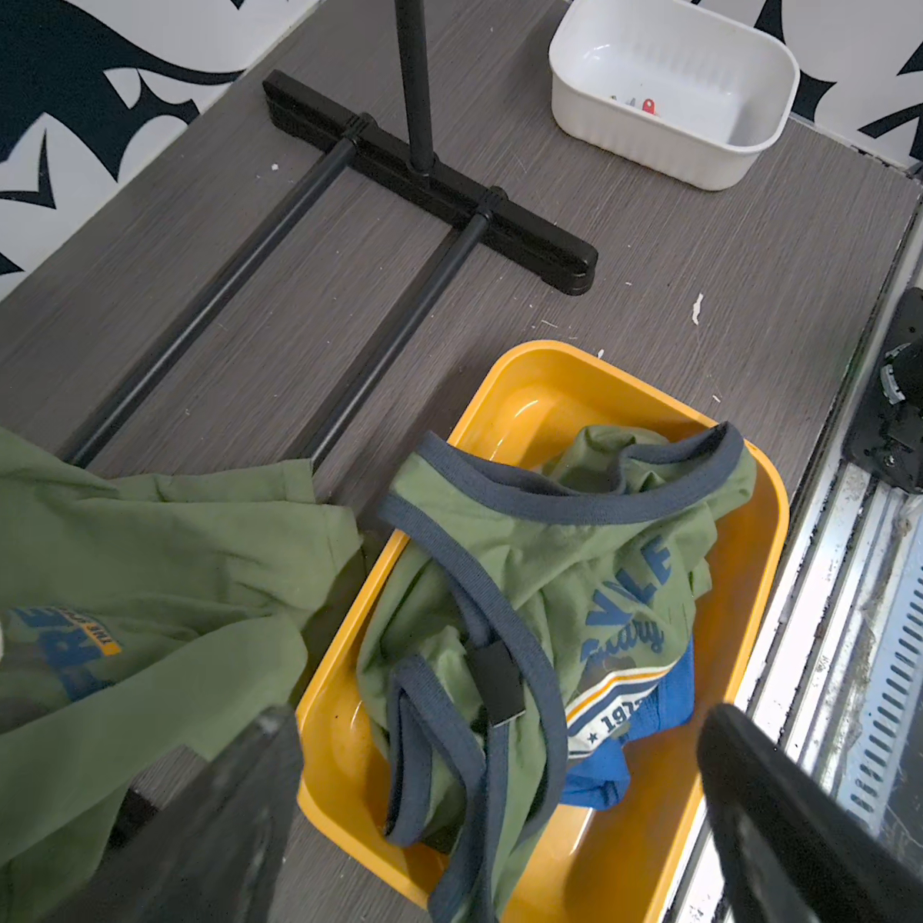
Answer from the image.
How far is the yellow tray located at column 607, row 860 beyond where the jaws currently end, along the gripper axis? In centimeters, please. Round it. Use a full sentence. Counting only the direction the gripper points, the yellow tray located at column 607, row 860 is ahead of the jaw tips by 13cm.
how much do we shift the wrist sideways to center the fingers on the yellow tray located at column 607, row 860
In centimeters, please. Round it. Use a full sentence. Compared with the fingertips, the yellow tray located at column 607, row 860 sits off to the side by 8cm to the right.
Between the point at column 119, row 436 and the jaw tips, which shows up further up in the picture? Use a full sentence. In the picture, the point at column 119, row 436 appears further up.
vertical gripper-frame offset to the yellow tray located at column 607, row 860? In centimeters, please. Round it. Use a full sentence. Viewed through the wrist-mounted camera, the yellow tray located at column 607, row 860 is displaced vertically from the gripper's boresight by 31cm down.
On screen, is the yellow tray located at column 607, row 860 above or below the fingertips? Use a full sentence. The yellow tray located at column 607, row 860 appears below the fingertips in the photo.
